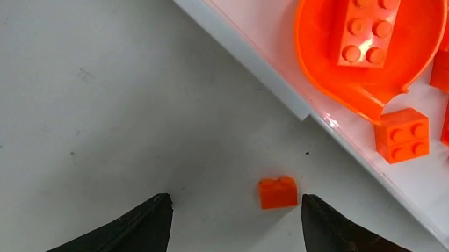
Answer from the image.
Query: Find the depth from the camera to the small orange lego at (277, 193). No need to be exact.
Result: 15 cm
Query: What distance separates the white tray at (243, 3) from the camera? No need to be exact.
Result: 12 cm
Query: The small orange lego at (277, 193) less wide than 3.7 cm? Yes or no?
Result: Yes
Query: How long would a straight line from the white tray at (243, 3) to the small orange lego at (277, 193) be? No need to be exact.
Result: 8 cm
